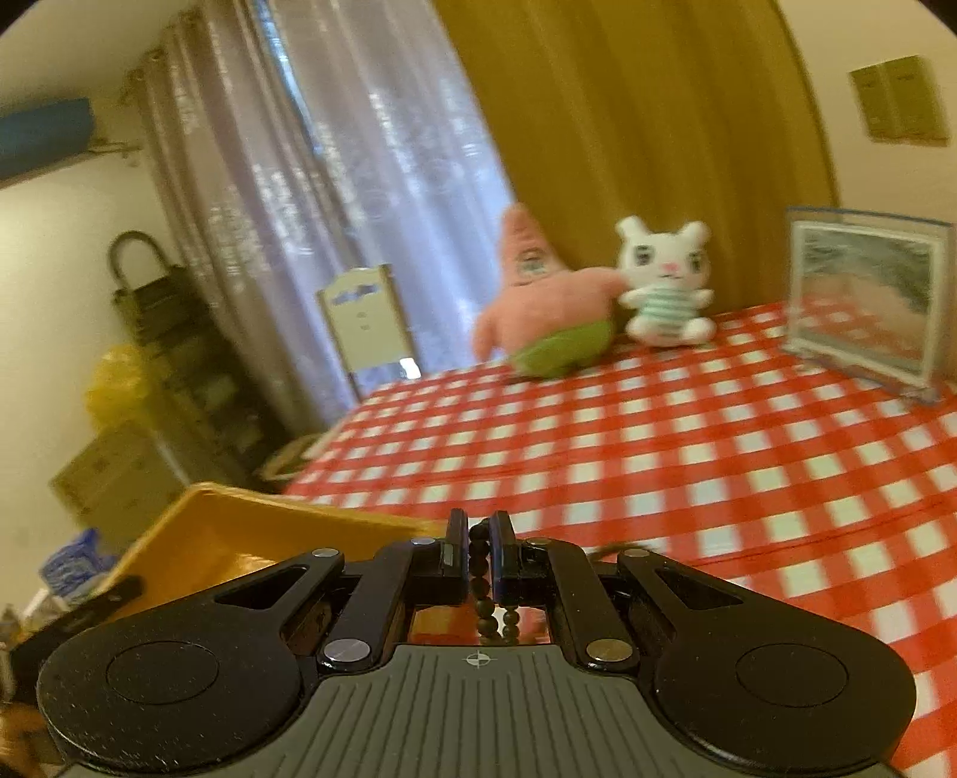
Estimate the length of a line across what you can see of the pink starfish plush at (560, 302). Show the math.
Real size ~ 15.7 cm
Endpoints: (503, 284), (611, 319)
Size in the image = sqrt((611 - 503)**2 + (319 - 284)**2) = 114 px
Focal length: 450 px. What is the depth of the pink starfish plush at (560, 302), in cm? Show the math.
Depth = focal length * real size / size in the image = 450 * 15.7 / 114 = 62.0 cm
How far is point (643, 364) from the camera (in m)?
0.566
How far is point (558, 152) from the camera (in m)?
0.557
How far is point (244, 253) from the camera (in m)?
1.760
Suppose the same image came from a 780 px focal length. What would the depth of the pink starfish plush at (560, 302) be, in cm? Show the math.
Depth = focal length * real size / size in the image = 780 * 15.7 / 114 = 107.4 cm
